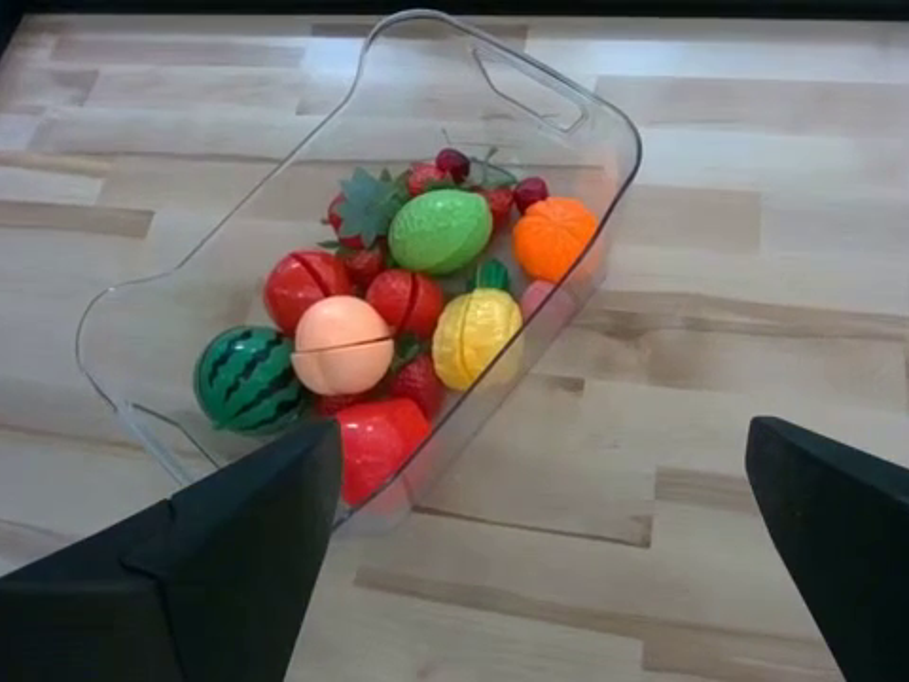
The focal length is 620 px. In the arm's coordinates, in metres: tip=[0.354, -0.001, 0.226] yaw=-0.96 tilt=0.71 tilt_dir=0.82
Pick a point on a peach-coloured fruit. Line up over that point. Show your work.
Peach-coloured fruit: pixel (343, 345)
Where the gripper would land: (605, 517)
Offset right in the picture ≈ -0.122 m
Offset up in the picture ≈ 0.078 m
Picture right, in the arm's axes = (cos(yaw), sin(yaw)) = (cos(-0.96), sin(-0.96)) = (0.574, -0.819)
Picture up, in the arm's axes = (-sin(yaw), cos(yaw)) = (0.819, 0.574)
Move = offset right * picture right + offset up * picture up = -0.122 * (0.574, -0.819) + 0.078 * (0.819, 0.574) = (-0.006, 0.145) m
Target = tip + move = (0.354, -0.001) + (-0.006, 0.145) = (0.348, 0.144) m
Length of the move = sqrt((-0.006)^2 + 0.145^2) = 0.145 m
Lined up to begin with (within 0.02 m)? 0.145 >= 0.02, so no
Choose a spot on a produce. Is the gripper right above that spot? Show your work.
Produce: pixel (398, 326)
Where the gripper would land: (605, 517)
Offset right in the picture ≈ -0.106 m
Offset up in the picture ≈ 0.098 m
Picture right, in the arm's axes = (cos(yaw), sin(yaw)) = (cos(-0.96), sin(-0.96)) = (0.574, -0.819)
Picture up, in the arm's axes = (-sin(yaw), cos(yaw)) = (0.819, 0.574)
Move = offset right * picture right + offset up * picture up = -0.106 * (0.574, -0.819) + 0.098 * (0.819, 0.574) = (0.019, 0.143) m
Target = tip + move = (0.354, -0.001) + (0.019, 0.143) = (0.373, 0.142) m
Length of the move = sqrt(0.019^2 + 0.143^2) = 0.144 m
Lined up (within 0.02 m)? 0.144 >= 0.02, so no
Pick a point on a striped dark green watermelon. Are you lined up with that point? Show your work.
Striped dark green watermelon: pixel (247, 379)
Where the gripper would land: (605, 517)
Offset right in the picture ≈ -0.181 m
Offset up in the picture ≈ 0.067 m
Picture right, in the arm's axes = (cos(yaw), sin(yaw)) = (cos(-0.96), sin(-0.96)) = (0.574, -0.819)
Picture up, in the arm's axes = (-sin(yaw), cos(yaw)) = (0.819, 0.574)
Move = offset right * picture right + offset up * picture up = -0.181 * (0.574, -0.819) + 0.067 * (0.819, 0.574) = (-0.049, 0.187) m
Target = tip + move = (0.354, -0.001) + (-0.049, 0.187) = (0.305, 0.186) m
Length of the move = sqrt((-0.049)^2 + 0.187^2) = 0.193 m
Lined up (within 0.02 m)? 0.193 >= 0.02, so no
